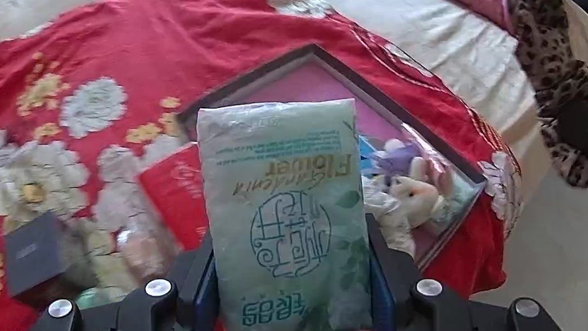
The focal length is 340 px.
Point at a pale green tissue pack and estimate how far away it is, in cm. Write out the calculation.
Pixel: (285, 219)
Endpoints: (208, 234), (365, 218)
Size in the image = √((365 − 208)² + (234 − 218)²) = 158 px
Real size ≈ 4.6 cm
Depth = focal length × real size / size in the image = 340 × 4.6 / 158 = 9.9 cm
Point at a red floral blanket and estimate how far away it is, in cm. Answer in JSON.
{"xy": [122, 46], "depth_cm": 50.1}
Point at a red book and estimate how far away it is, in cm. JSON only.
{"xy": [177, 191], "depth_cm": 26.1}
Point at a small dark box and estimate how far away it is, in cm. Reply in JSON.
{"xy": [36, 252], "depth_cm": 23.6}
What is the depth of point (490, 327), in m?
0.062
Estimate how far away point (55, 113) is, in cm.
40.9
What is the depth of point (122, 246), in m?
0.266
